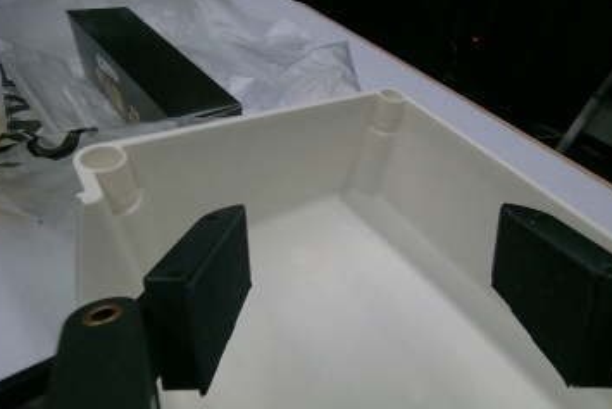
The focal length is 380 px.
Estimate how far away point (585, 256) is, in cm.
7.3
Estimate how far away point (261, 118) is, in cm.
20.0
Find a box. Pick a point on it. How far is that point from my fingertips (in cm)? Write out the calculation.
Where the fingertips would meet: pixel (368, 223), depth ≈ 11.2 cm
Box: pixel (156, 85), depth ≈ 24.5 cm
Ahead = object depth − fingertip depth = 24.5 − 11.2 = 13.3 cm
Right of the fingertips ≈ -12.9 cm
Down from the fingertips ≈ -8.3 cm
Straight-line distance = √(ahead² + right² + down²) = √(13.3² + (-12.9)² + (-8.3)²) = 20.3 cm
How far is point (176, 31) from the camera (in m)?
0.39
